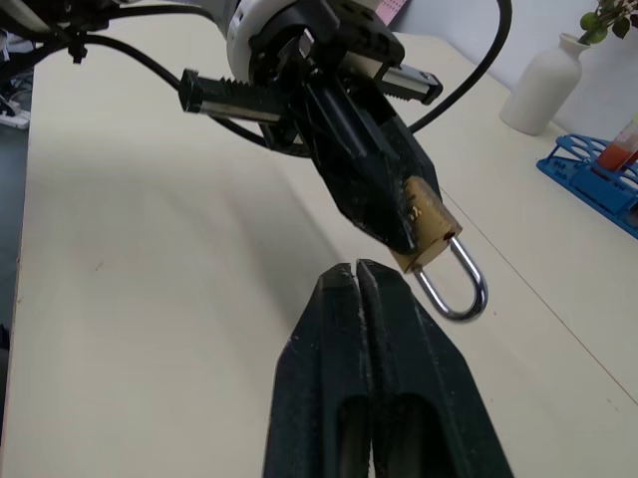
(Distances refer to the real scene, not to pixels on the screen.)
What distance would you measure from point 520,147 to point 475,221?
0.825ft

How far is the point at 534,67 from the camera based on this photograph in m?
0.580

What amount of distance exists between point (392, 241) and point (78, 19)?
7.98 inches

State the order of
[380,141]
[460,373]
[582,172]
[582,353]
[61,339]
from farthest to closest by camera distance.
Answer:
[582,172] > [582,353] > [61,339] > [380,141] > [460,373]

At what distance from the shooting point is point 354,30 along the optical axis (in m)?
0.147

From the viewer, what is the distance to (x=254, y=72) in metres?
0.170

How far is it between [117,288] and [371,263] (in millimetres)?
218

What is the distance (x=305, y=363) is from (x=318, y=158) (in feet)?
0.313

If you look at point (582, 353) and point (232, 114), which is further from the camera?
point (582, 353)

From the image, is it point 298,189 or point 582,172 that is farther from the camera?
point 582,172

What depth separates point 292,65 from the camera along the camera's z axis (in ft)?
0.514

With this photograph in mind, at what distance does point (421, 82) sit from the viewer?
0.184 meters

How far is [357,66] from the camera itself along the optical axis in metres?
0.157

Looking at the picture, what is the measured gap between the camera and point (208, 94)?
0.134 meters

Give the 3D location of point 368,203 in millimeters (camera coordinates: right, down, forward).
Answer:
(18, -11, 127)

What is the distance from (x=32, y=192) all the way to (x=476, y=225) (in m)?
0.392

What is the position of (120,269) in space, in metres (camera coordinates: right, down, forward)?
(-0.130, 0.021, 0.262)

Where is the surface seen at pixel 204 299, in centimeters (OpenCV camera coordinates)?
(-7.2, 4.0, 26.2)

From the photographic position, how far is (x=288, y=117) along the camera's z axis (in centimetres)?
15.7

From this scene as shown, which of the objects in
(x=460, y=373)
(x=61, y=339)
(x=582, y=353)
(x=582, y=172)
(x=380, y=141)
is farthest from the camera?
(x=582, y=172)

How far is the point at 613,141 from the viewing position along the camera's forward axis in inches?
20.35

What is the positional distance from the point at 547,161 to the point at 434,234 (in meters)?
0.536

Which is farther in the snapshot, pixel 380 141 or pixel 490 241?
pixel 490 241
